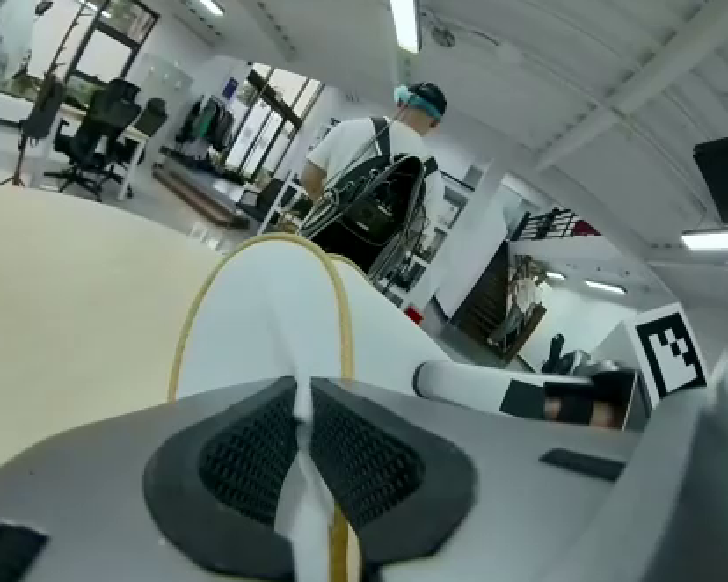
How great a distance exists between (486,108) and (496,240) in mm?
2843

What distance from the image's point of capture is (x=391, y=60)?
225.1 cm

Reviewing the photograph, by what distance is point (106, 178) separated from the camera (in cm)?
178.8

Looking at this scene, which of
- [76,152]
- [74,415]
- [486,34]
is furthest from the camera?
[486,34]

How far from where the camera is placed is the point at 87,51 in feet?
4.95

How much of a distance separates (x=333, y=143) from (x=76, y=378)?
1049 millimetres

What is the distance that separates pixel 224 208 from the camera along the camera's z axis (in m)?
3.34

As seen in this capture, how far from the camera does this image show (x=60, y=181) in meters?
1.26

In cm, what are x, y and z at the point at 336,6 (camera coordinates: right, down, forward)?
(-10.0, -282.0, 177.3)

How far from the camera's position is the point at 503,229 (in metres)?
4.99

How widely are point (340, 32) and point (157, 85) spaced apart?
3.03 meters

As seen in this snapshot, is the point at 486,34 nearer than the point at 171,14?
Yes

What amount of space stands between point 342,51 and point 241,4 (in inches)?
55.85

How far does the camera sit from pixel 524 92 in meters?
2.00

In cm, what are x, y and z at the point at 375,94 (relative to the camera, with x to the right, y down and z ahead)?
(28.1, -272.9, 316.8)

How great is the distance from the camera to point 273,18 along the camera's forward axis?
2.23m

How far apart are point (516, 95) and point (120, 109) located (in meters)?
3.63

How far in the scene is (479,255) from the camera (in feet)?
16.80

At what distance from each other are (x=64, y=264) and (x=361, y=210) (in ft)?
2.65

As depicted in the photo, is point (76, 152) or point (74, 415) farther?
point (76, 152)

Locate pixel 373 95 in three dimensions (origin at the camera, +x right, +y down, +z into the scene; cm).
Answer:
(25.5, -271.8, 319.1)

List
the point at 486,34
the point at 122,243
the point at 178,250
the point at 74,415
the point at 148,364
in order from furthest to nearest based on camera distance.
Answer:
the point at 486,34 → the point at 178,250 → the point at 122,243 → the point at 148,364 → the point at 74,415
